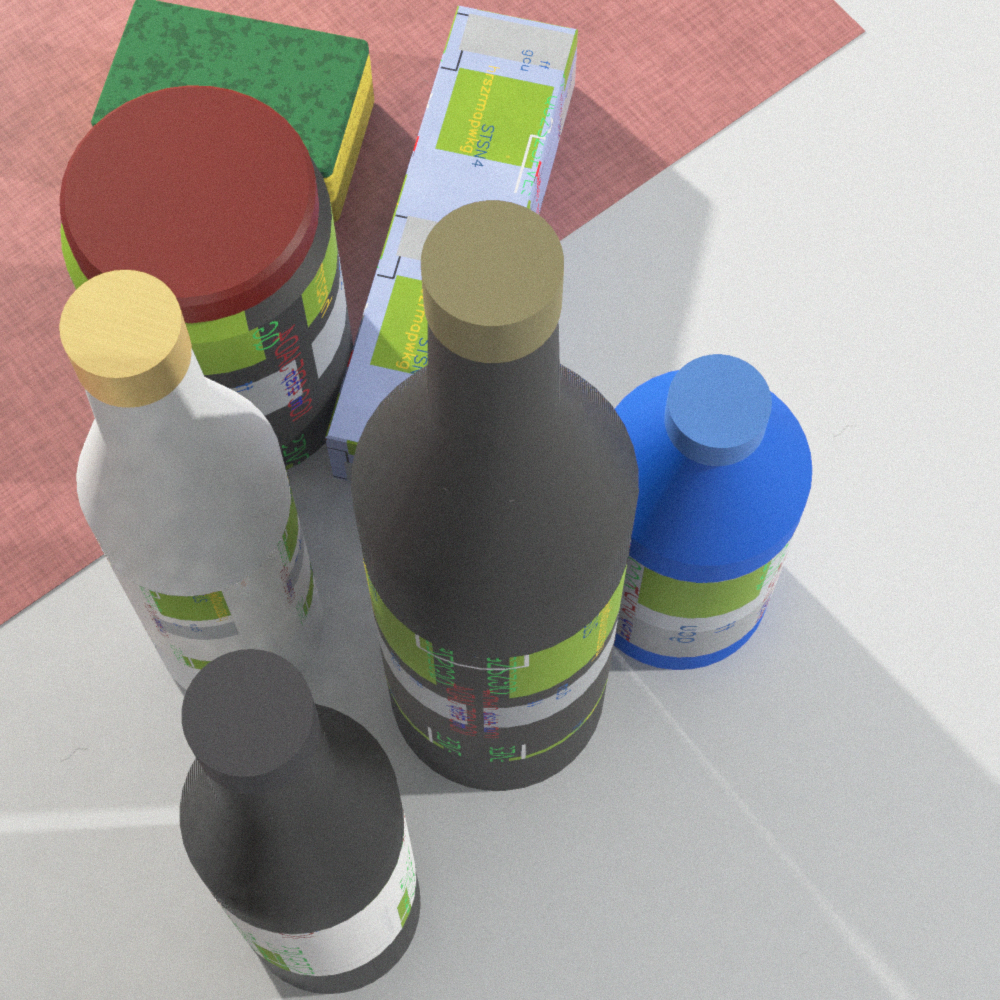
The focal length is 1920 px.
the bottle at column 495, row 514 camera range ... 46.6 cm.
depth at the jar at column 221, row 244 ... 59.0 cm.
farther from lens, the point at column 383, row 576 or the point at column 170, row 123 ... The point at column 170, row 123.
the point at column 755, row 605 distance from viewpoint ... 63.9 cm.
